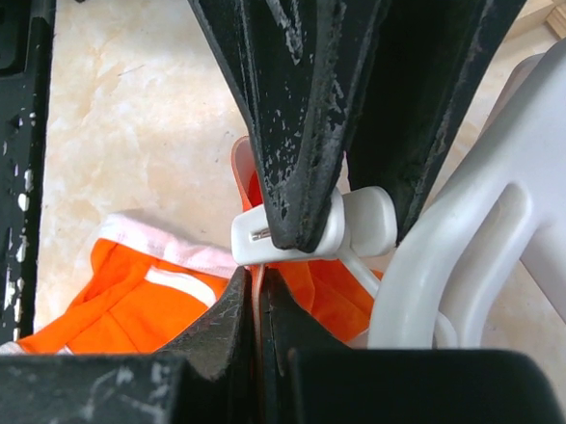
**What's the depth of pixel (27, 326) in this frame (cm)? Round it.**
Looks like 25 cm.

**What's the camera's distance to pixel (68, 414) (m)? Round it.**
Its depth is about 0.03 m.

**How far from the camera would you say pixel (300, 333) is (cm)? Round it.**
Roughly 9 cm from the viewpoint.

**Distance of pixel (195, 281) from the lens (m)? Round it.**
About 0.24 m from the camera.

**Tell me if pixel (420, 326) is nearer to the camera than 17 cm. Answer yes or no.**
Yes

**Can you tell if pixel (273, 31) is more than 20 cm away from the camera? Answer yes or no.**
No

